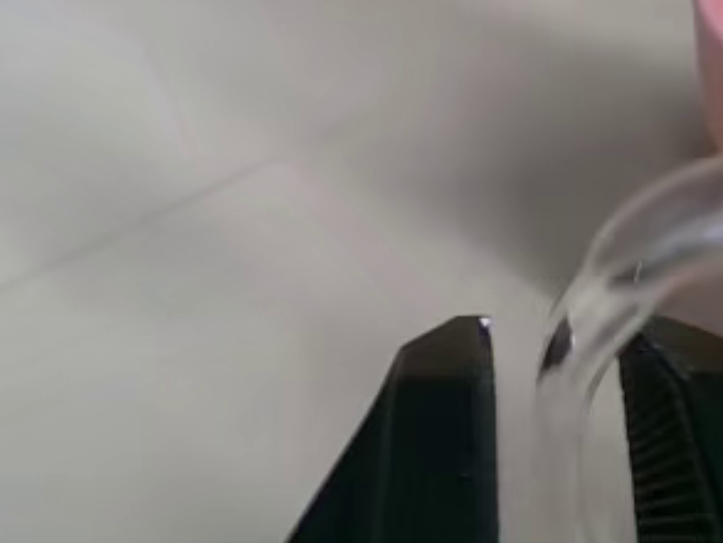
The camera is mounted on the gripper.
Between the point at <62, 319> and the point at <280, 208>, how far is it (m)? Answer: approx. 0.056 meters
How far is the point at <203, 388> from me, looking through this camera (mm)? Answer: approx. 186 millimeters
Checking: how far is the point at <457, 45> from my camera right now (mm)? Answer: approx. 297 millimeters
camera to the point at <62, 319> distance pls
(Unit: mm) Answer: approx. 205 millimeters
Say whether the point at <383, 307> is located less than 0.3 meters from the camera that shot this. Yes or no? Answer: yes
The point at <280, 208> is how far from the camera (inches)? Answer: approx. 9.2 inches
